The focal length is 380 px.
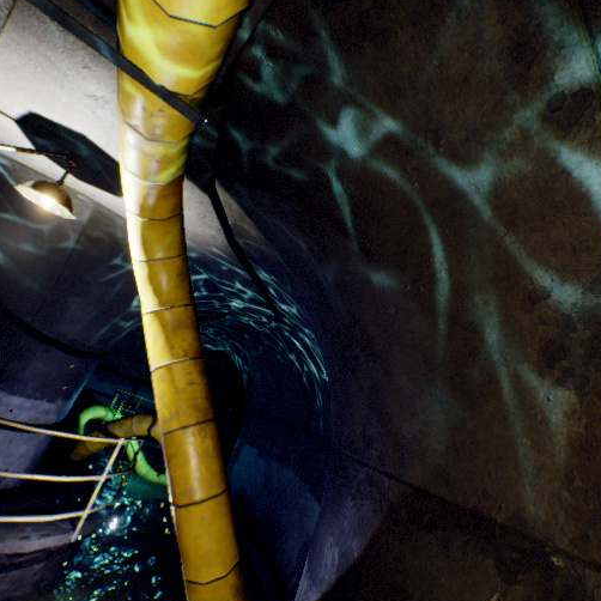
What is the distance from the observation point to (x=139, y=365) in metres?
14.1

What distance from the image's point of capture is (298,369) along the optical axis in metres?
8.25

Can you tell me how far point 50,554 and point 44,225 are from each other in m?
4.25

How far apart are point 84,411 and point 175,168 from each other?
10302mm

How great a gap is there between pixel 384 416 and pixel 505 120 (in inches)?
66.1

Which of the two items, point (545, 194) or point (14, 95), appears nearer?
point (545, 194)

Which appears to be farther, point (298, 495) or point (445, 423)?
point (298, 495)

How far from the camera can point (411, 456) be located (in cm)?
208

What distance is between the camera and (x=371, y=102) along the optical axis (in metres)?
1.67

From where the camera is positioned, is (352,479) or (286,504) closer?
(352,479)

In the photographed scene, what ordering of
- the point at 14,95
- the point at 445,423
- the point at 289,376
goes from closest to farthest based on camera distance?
the point at 445,423 < the point at 14,95 < the point at 289,376

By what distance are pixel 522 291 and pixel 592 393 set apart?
43cm

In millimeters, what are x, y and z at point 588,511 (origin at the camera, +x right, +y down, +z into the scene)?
(1039, 760, 1387)

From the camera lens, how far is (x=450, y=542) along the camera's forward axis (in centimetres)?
180

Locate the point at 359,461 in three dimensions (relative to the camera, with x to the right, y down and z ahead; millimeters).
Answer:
(402, 1084, 2607)

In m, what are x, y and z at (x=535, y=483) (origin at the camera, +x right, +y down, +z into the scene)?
(0.95, 0.73, 1.55)

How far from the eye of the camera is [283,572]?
21.8 feet

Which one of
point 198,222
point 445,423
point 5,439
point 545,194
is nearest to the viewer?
point 545,194

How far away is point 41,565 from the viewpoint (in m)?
5.07

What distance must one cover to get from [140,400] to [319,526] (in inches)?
445

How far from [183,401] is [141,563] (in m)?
5.44

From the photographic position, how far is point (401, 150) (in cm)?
171

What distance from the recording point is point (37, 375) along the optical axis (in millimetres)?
5580
